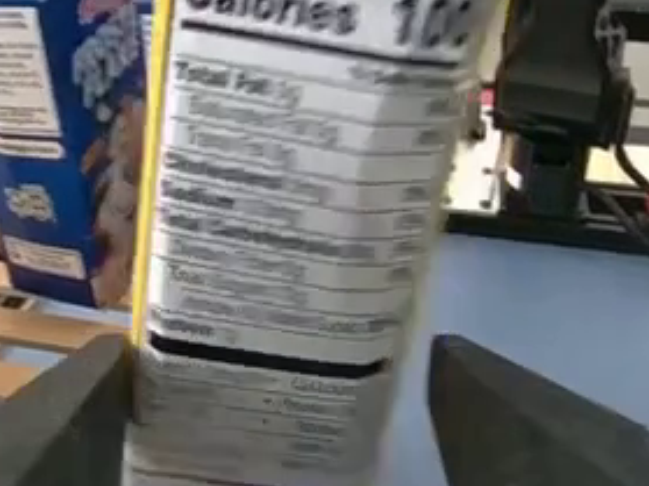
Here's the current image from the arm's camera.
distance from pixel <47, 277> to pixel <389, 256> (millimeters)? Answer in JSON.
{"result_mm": 203}

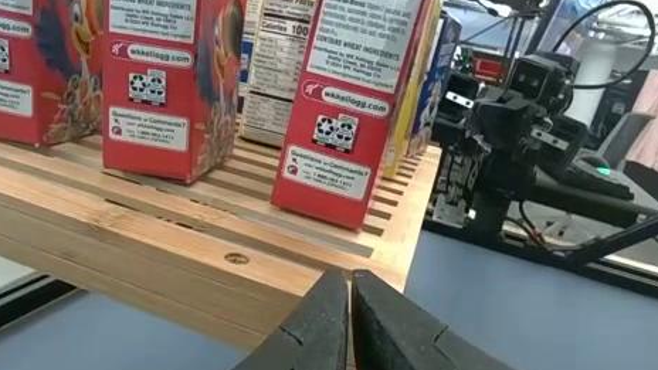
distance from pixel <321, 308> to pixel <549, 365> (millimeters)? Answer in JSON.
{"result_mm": 460}

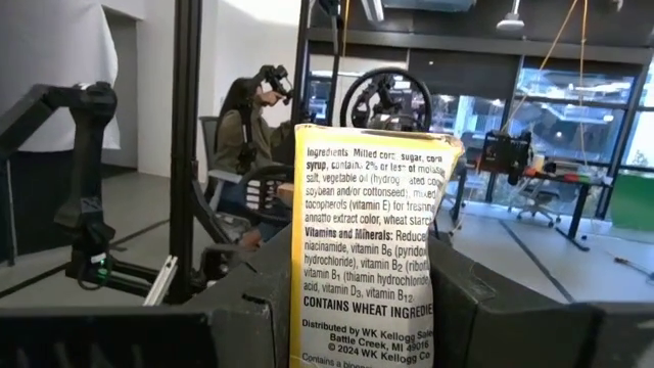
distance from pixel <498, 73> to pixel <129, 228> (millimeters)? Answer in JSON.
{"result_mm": 4440}

